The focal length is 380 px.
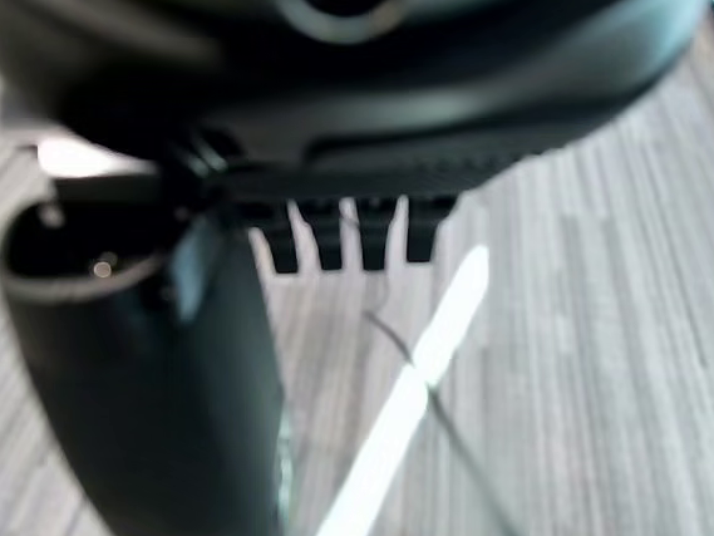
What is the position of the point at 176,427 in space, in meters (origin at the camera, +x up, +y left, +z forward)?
(-0.032, 0.037, 0.078)

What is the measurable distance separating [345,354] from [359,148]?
2.063ft

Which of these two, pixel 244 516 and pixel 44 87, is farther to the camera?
pixel 244 516

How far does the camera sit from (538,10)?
41mm

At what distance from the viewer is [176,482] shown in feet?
0.276

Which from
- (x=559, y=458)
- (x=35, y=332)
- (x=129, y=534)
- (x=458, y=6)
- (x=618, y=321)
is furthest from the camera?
(x=618, y=321)

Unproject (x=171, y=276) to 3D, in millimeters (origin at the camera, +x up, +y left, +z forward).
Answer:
(-2, 32, 66)

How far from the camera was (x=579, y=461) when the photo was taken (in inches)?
20.99

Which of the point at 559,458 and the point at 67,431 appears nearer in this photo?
the point at 67,431

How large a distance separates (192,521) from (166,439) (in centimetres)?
3.0

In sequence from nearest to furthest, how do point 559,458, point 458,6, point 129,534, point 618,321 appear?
point 458,6
point 129,534
point 559,458
point 618,321

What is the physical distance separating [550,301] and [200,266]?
710 millimetres

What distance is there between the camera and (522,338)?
2.100 ft

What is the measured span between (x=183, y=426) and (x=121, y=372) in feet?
0.062

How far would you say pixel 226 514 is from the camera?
9.8cm

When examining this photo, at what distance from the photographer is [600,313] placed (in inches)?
25.56

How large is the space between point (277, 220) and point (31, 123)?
5.1 cm

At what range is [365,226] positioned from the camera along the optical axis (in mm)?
130

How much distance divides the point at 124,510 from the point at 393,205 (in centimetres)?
10.0

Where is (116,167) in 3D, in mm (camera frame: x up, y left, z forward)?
(16, 39, 64)

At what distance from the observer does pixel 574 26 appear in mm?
42

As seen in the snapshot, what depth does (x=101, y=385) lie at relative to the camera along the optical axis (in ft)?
0.222

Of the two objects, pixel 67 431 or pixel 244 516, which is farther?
pixel 244 516
